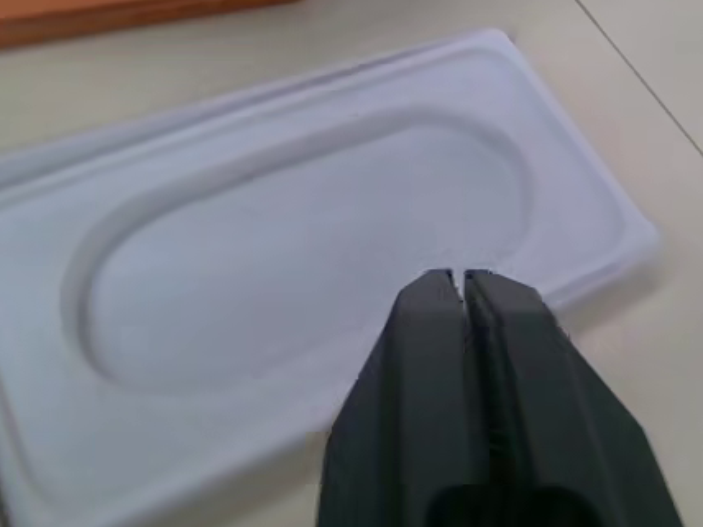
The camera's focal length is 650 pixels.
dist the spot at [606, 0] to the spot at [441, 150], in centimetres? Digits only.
11.5

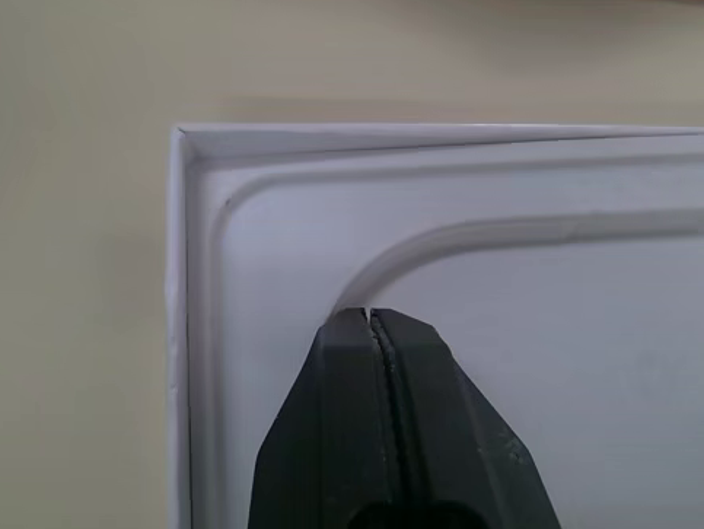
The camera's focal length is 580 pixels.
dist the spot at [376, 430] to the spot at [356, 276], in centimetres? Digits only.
4.4

